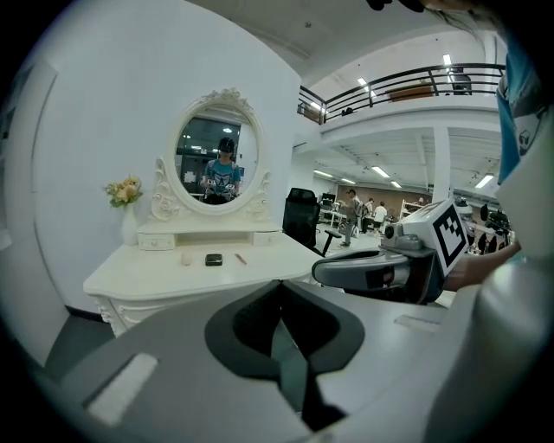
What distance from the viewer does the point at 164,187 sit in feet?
1.686

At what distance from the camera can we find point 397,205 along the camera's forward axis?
401.4cm

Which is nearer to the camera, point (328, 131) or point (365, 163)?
point (328, 131)

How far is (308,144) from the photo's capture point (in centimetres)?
307.4

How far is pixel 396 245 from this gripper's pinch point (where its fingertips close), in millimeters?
145

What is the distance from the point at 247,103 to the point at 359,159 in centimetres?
424.4

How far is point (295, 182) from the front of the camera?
12.573ft

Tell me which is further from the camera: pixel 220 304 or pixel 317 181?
pixel 317 181

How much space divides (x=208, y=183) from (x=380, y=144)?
3.555 metres

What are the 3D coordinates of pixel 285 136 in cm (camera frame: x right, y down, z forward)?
(4.2, -55.5, 79.7)

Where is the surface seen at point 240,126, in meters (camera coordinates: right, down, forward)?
(-0.225, -0.532, 0.651)

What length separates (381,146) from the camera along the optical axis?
7.939ft

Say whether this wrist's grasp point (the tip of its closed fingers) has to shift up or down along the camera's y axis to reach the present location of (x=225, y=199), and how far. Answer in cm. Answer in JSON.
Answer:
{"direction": "up", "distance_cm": 16.3}

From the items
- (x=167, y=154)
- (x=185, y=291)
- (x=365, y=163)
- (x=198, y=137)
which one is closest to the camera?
(x=185, y=291)

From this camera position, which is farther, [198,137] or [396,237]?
[198,137]

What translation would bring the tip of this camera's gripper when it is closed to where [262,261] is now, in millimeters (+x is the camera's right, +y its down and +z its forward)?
(-78, 135, 434)

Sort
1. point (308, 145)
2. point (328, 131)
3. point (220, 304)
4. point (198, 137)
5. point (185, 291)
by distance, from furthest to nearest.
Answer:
point (308, 145) → point (328, 131) → point (198, 137) → point (185, 291) → point (220, 304)

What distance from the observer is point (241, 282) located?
1.289 ft

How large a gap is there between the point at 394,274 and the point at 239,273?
0.449 m

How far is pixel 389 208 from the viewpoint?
169.16 inches

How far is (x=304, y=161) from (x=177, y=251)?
4055 millimetres

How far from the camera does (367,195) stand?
481.0cm

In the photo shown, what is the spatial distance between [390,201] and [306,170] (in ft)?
12.040

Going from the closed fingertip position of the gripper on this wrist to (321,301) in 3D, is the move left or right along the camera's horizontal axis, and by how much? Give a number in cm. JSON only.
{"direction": "right", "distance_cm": 1.8}

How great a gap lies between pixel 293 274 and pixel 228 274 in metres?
0.238

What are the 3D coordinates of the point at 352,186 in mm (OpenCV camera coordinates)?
(2997, -1293, 4827)

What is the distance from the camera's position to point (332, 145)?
9.315 feet
